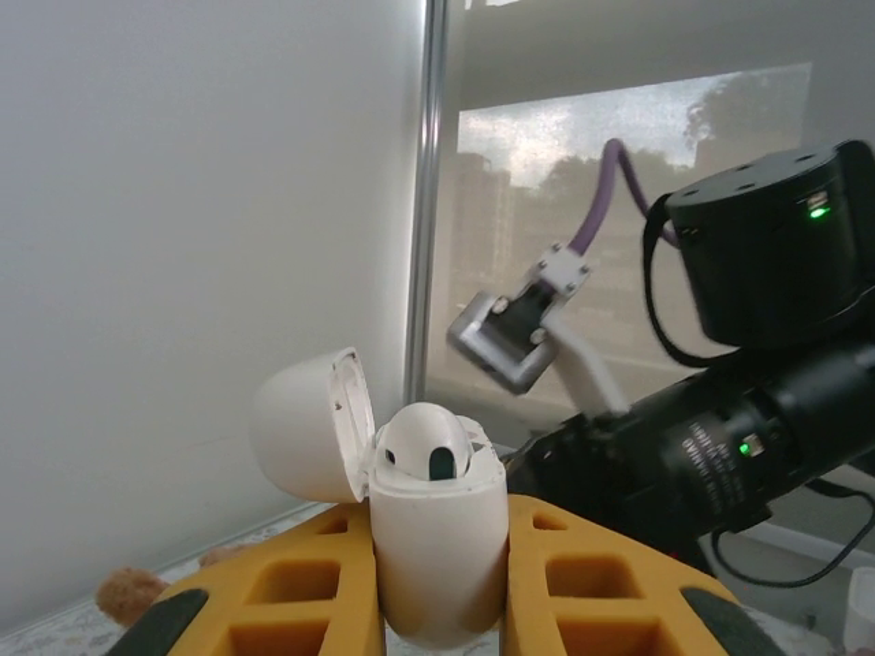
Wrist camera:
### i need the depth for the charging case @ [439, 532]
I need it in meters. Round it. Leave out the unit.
0.07

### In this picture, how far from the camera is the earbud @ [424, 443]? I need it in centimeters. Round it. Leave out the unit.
8

